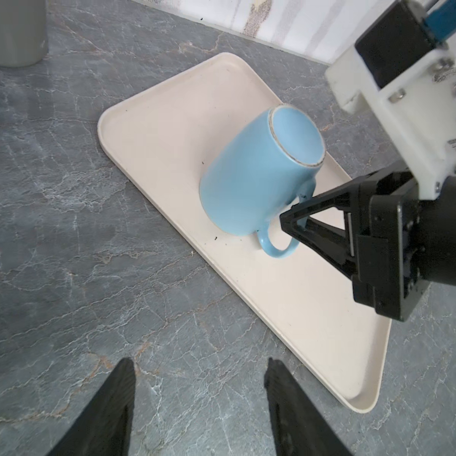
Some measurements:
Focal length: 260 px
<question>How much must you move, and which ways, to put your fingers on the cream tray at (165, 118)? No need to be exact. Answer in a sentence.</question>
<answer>You'd move 38 millimetres left, 59 millimetres up and 244 millimetres forward.</answer>
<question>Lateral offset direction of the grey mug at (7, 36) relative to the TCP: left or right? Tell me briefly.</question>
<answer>left</answer>
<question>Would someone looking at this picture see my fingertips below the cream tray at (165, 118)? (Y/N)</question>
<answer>Y.</answer>
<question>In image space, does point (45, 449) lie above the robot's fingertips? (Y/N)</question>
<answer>N.</answer>
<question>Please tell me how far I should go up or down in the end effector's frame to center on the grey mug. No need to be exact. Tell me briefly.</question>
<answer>Estimate: 124 millimetres up.</answer>
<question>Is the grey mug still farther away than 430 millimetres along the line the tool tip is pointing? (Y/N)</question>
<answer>N</answer>
